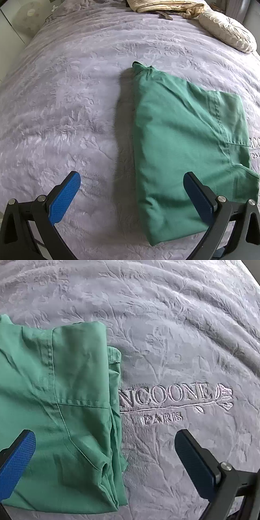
**I'm wondering how far point x=231, y=405 is from the lilac bedspread at x=163, y=308.**
21.4cm

**Next, the distance between point x=65, y=272 and the green garment at x=44, y=410.**
31.4cm

**Is the separation between the green garment at x=44, y=410 and the camera under 9cm?**
nope

**How far is point x=22, y=284 from where the picture was taken?**
27.9cm

